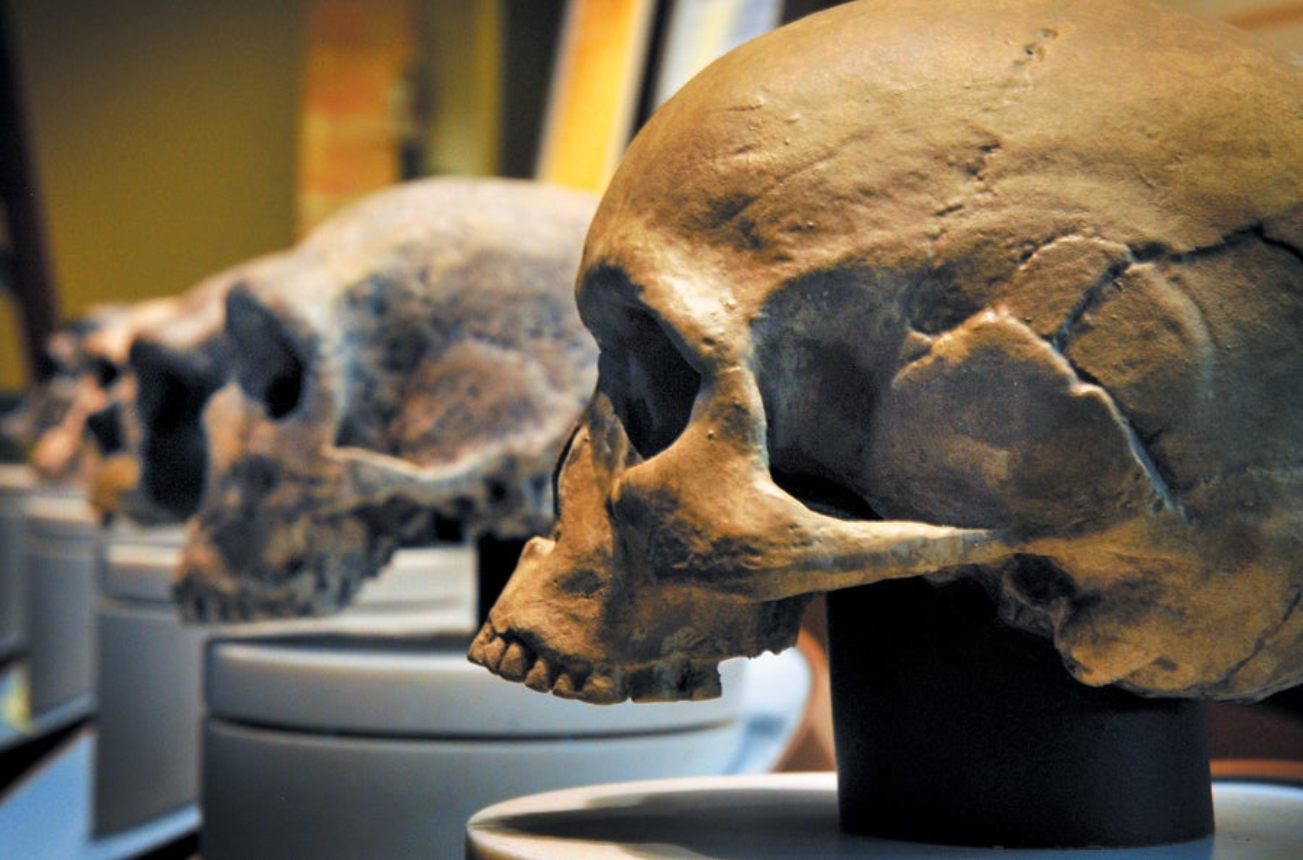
Does the black cylindrical stand located at [996, 733] appear deeper in the image than the distant skull located at [393, 395]?
Answer:
no
Does point [1021, 78] appear deeper in the image than point [669, 38]?
Answer:
no
How far off is point [949, 197] from whoever took this picture?
Answer:
26.2 inches
Is the camera more than 60 inches away from point [1219, 219]?
Answer:
no
Give the 3D distance separating the black cylindrical stand located at [996, 733] and point [1219, 219].
Answer:
6.0 inches
